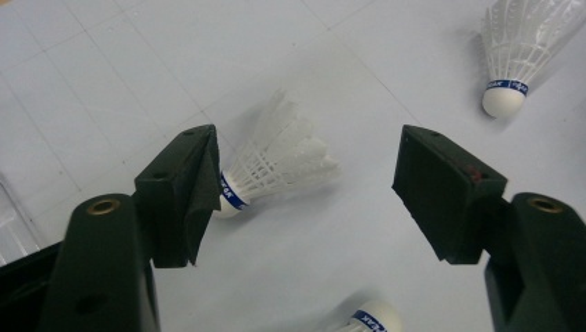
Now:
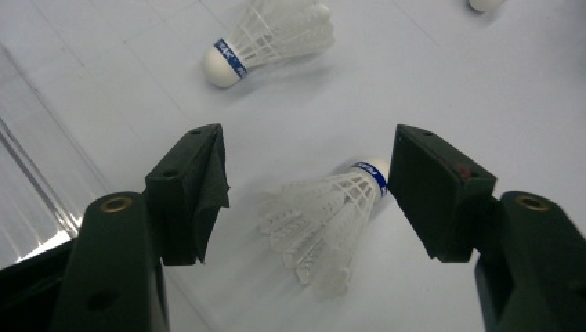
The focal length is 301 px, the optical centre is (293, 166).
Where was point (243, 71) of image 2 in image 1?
[244, 205]
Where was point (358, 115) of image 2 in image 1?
[365, 241]
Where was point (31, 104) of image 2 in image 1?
[24, 237]
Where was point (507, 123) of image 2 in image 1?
hidden
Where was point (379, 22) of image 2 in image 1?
[388, 131]
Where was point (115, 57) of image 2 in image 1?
[112, 180]
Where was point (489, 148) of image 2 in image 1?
hidden
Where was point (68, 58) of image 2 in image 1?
[64, 183]
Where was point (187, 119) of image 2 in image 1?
hidden
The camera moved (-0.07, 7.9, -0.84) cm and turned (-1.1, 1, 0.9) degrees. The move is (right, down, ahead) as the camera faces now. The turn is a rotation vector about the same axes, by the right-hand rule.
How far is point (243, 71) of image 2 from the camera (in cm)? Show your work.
Match in image 1: (244, 205)
Lens distortion: small
Without the rotation = (244, 205) rotated by (1.1, -1, -0.9) degrees = (239, 200)
Disparity in y = 200 − 71 = 129 px
Pixels from centre = 200 − 166 = 34 px
Depth = (focal length × move down − pixels from centre × move ahead) ÷ disparity = (301 × 7.9 − 34 × (-0.84)) ÷ 129 = (2377.9 − (-28.56)) ÷ 129 = 2406.46 ÷ 129 = 18.7 cm
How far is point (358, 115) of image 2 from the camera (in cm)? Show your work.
Match in image 1: (365, 241)
Lens distortion: small
Without the rotation = (365, 241) rotated by (1.1, -1, -0.9) degrees = (360, 234)
Disparity in y = 234 − 115 = 119 px
Pixels from centre = 234 − 166 = 68 px
Depth = (focal length × move down − pixels from centre × move ahead) ÷ disparity = (301 × 7.9 − 68 × (-0.84)) ÷ 119 = (2377.9 − (-57.12)) ÷ 119 = 2435.02 ÷ 119 = 20.5 cm
